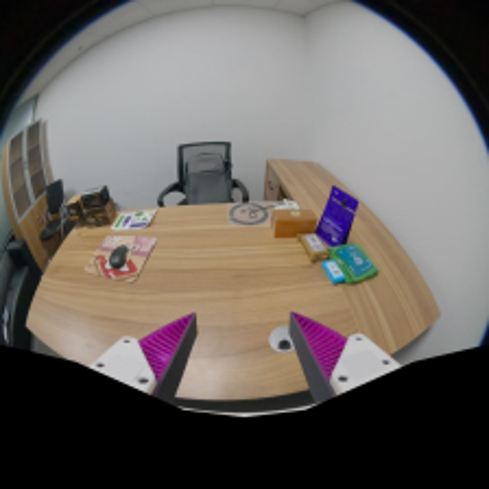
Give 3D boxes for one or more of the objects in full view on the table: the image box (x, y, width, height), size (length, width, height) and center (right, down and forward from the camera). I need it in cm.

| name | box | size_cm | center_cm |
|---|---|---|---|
| small blue box | [321, 260, 24, 24] | [8.0, 4.7, 2.2] | [26.8, 8.5, 53.5] |

